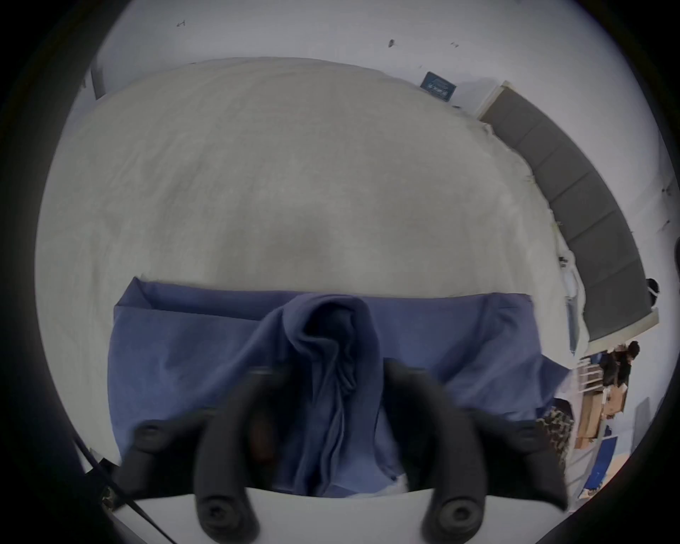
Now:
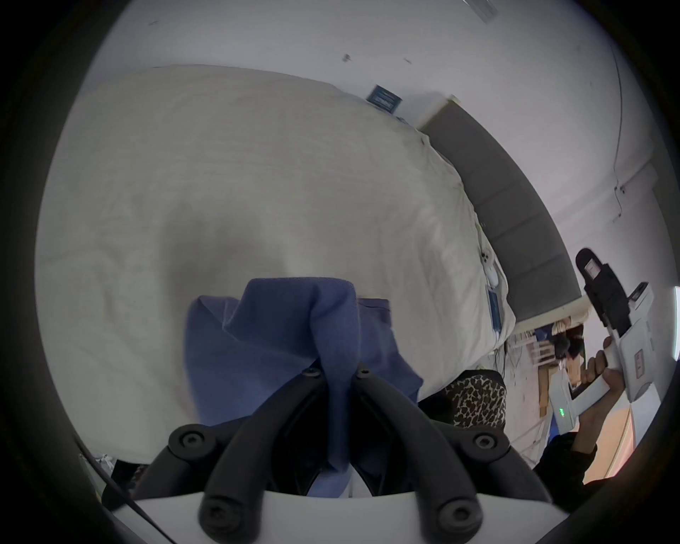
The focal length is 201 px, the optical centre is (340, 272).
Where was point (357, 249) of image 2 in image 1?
[438, 234]
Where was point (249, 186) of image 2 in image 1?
[292, 147]
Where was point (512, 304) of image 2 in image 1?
[586, 320]
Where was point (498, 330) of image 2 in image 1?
[572, 350]
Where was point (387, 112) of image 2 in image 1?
[442, 100]
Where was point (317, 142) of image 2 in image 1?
[376, 114]
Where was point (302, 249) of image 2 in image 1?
[365, 226]
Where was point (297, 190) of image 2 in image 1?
[356, 155]
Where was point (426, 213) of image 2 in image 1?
[506, 202]
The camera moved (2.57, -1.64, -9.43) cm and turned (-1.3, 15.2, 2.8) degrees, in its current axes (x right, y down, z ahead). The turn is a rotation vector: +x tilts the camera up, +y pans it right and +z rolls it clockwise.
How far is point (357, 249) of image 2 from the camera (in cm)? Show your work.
Same point in image 1: (438, 234)
Lens distortion: too large to triangulate
Depth ≈ 33.7 cm
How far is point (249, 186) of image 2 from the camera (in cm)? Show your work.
Same point in image 1: (292, 147)
Lens distortion: too large to triangulate
Depth ≈ 27.5 cm
